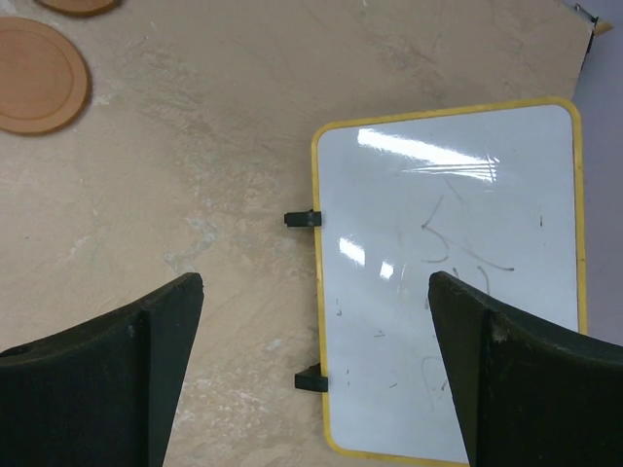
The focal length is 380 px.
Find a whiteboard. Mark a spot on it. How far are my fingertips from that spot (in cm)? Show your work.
Where the fingertips would meet: pixel (315, 279), depth ~ 15.0 cm
Whiteboard: pixel (463, 192), depth ~ 30.8 cm
Forward = object depth - fingertip depth = 30.8 - 15.0 = 15.8 cm
Right of the fingertips ~ 11.9 cm
Down from the fingertips ~ -5.3 cm
Total distance = sqrt(forward**2 + right**2 + down**2) = sqrt(15.8**2 + 11.9**2 + (-5.3)**2) = 20.5 cm
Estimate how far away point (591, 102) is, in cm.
48.2
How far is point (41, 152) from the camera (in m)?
0.303
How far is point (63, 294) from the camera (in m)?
0.308
